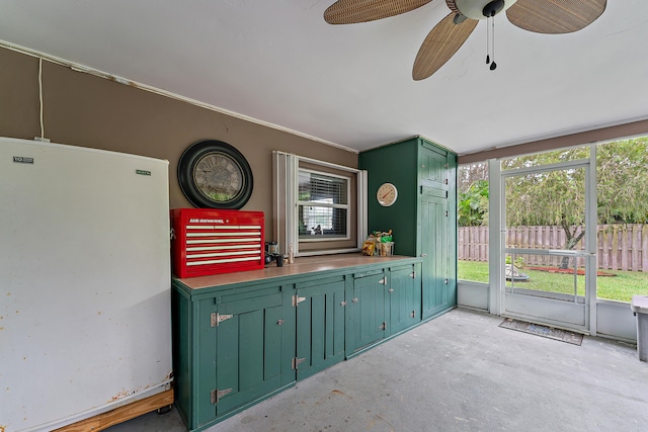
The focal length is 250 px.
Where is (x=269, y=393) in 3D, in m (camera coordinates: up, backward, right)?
(-1.44, -2.02, -0.44)

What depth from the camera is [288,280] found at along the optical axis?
2117mm

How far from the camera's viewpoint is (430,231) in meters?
3.75

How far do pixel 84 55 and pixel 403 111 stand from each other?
2763 millimetres

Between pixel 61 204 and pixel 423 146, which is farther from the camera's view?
pixel 423 146

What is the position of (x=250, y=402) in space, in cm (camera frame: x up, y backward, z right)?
(-144, -192, -57)

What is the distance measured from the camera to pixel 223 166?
2609mm

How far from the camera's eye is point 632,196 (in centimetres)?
297

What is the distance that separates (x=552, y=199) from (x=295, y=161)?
3659 millimetres

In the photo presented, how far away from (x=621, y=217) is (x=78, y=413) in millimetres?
5487

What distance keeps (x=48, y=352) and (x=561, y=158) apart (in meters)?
5.50

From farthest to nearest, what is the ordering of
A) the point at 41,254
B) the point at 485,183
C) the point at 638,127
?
the point at 485,183 → the point at 638,127 → the point at 41,254

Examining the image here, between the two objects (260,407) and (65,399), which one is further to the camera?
(260,407)

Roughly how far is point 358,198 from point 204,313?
287 centimetres

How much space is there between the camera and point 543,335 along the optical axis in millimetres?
3209

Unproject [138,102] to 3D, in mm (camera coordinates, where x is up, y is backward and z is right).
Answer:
(986, -2162, -1615)

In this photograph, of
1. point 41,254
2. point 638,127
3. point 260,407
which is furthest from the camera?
point 638,127

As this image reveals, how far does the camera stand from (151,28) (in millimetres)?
1546

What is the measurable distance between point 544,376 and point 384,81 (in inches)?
120

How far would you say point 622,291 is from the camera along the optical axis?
307 cm

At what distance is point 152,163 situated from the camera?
1.77 meters

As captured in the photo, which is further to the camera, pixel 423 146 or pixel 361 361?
pixel 423 146

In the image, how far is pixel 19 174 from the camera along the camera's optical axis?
4.49 ft
